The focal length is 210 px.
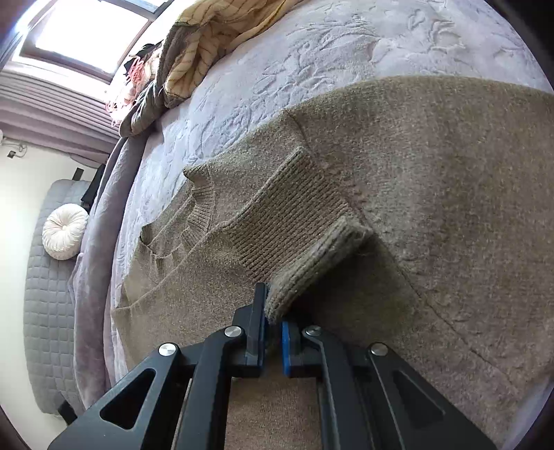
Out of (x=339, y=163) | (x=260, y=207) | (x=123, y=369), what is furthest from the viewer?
(x=123, y=369)

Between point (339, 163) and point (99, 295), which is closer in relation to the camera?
point (339, 163)

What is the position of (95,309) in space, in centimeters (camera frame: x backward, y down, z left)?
(-38.6, 19.1, 45.6)

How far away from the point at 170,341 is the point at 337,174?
0.207 metres

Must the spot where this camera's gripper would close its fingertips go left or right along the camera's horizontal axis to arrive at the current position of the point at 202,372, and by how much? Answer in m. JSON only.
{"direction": "left", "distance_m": 0.023}

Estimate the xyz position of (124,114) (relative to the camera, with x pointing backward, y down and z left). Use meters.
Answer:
(-0.757, -0.619, 0.748)

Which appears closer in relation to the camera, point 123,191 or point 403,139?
point 403,139

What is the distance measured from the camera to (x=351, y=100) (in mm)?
94

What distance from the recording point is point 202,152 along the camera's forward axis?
194 mm

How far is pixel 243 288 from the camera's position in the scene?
130 mm

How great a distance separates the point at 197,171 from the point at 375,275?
15.6 centimetres

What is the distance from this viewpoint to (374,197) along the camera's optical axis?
8.7 cm

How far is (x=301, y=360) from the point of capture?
2.56 inches

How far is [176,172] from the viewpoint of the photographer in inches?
9.26

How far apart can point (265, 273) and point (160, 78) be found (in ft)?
1.303

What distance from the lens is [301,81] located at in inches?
5.03

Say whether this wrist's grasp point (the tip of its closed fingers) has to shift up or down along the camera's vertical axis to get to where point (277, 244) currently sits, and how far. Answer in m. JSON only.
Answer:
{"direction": "up", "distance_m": 0.032}

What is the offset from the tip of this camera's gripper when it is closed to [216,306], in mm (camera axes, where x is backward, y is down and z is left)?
(-16, 14, 41)

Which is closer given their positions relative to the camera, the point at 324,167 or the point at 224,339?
the point at 224,339

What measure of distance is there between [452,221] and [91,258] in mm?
619

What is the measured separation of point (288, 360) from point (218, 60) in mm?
423

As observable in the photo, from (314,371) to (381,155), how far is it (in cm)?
9.6

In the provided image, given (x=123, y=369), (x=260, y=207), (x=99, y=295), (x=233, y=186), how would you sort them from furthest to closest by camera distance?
(x=99, y=295) → (x=123, y=369) → (x=233, y=186) → (x=260, y=207)

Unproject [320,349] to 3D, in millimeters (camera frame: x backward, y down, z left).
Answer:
(-68, 41, -18)

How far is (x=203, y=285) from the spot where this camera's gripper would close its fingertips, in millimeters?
63

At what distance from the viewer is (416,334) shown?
0.064 metres

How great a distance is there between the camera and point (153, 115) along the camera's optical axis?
361mm
